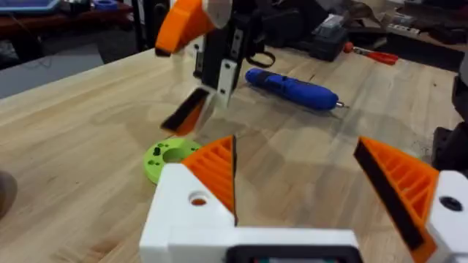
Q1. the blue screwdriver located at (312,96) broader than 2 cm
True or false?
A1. true

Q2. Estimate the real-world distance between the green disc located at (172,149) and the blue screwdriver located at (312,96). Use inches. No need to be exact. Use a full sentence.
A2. The distance separating the green disc located at (172,149) and the blue screwdriver located at (312,96) is roughly 12 in.

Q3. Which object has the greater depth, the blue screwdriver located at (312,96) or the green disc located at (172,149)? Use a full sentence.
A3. Comparing how far the blue screwdriver located at (312,96) and the green disc located at (172,149) are from the camera, the farther is the blue screwdriver.

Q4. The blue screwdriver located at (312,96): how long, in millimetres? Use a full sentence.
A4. From one end to the other, the blue screwdriver located at (312,96) is roughly 224 mm.

